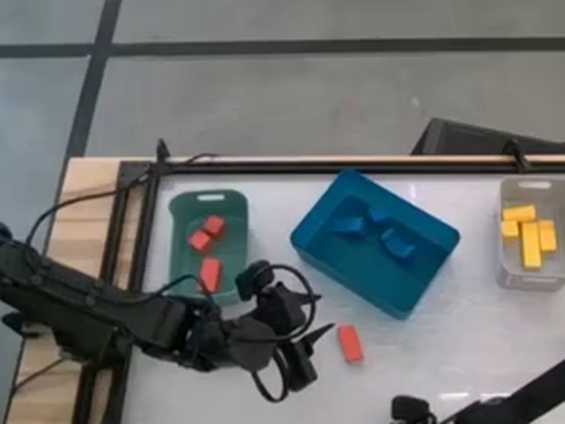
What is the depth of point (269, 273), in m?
0.842
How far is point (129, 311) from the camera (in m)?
0.718
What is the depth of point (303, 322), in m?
0.782
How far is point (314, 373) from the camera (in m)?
0.806
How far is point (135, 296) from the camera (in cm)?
72.5
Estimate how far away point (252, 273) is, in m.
0.840
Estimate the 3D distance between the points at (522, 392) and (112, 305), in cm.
49.8
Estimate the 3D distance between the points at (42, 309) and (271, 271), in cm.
31.4
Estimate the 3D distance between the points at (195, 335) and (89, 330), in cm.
25.6
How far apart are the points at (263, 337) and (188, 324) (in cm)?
10.5
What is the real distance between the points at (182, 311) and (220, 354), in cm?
8.2
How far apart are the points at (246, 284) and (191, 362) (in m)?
0.170
